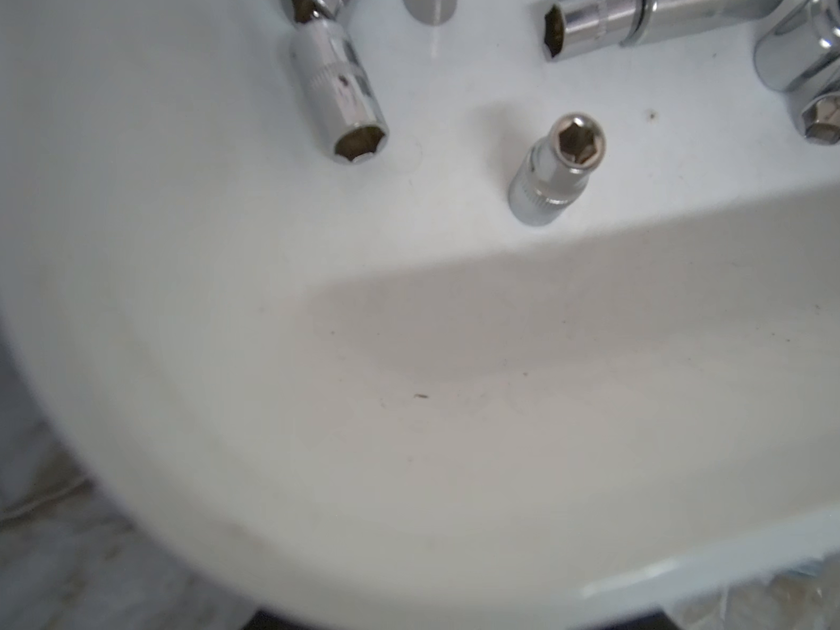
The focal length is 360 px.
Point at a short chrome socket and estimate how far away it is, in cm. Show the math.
Position in the image: (566, 155)
Endpoints: (528, 152), (585, 187)
Apparent size = √((585 − 528)² + (187 − 152)²) = 67 px
Physical size ≈ 1.5 cm
Distance from the camera = focal length × physical size ÷ apparent size = 360 × 1.5 ÷ 67 = 8.1 cm
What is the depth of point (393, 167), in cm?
9.5
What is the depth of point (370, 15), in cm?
9.5
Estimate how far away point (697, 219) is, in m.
0.11
